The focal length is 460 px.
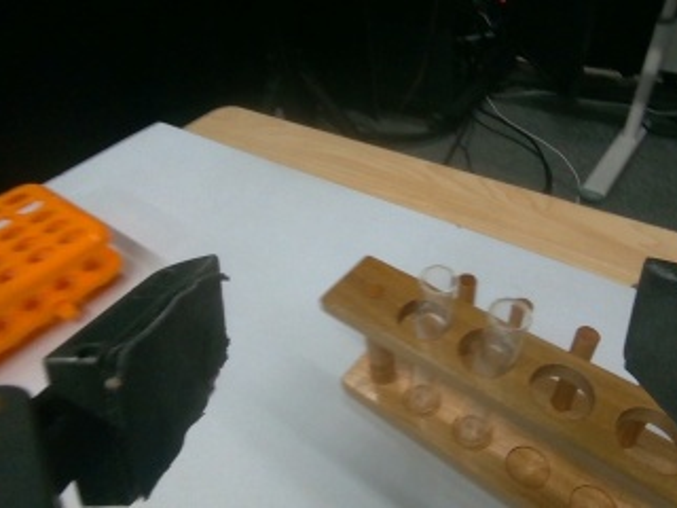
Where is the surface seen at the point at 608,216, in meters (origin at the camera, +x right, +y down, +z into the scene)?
(0.228, -0.031, 0.369)

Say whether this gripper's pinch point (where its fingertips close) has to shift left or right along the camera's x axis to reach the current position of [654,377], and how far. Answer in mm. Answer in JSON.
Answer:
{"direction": "right", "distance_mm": 38}

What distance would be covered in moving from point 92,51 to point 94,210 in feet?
2.572

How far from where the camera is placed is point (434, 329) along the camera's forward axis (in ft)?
0.605

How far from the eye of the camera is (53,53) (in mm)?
982

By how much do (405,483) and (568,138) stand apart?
1.622 metres

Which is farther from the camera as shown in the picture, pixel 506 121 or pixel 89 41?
pixel 506 121

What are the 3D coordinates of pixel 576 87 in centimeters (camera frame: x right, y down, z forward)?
(77.1, -53.9, 142.0)

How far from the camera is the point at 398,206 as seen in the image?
0.387m

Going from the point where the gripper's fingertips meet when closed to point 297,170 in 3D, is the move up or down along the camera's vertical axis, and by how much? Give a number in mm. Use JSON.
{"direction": "up", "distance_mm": 88}

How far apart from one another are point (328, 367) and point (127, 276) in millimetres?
188

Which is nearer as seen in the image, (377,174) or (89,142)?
(377,174)

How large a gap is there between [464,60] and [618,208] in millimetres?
746

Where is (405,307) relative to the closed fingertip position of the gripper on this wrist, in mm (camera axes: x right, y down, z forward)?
(11, 17, 87)

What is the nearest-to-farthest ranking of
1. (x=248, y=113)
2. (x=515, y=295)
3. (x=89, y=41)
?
(x=515, y=295), (x=248, y=113), (x=89, y=41)

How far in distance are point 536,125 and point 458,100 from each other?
308 mm

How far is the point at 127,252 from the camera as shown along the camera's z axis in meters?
0.395

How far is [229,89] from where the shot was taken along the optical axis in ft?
4.814

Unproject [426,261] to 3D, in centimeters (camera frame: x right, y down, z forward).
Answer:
(6.5, 0.5, 33.5)

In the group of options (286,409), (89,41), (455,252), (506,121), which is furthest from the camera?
(506,121)

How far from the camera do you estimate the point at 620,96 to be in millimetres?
1696

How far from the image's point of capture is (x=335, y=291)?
0.212 meters

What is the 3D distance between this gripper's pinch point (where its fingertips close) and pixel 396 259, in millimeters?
233

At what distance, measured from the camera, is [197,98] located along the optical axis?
1.360 meters

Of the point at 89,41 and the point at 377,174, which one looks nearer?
the point at 377,174

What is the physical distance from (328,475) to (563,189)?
135.7cm

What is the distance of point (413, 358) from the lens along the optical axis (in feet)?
0.604
